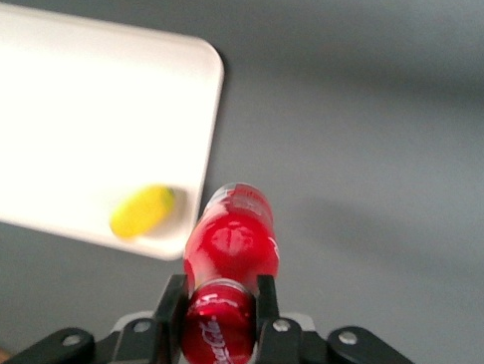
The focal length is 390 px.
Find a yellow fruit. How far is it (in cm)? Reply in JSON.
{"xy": [146, 208], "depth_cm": 43.4}
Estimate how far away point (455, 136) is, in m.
0.440
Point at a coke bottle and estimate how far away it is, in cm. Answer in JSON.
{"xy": [230, 248], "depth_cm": 17.1}
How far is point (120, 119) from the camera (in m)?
0.470
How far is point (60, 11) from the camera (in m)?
0.462
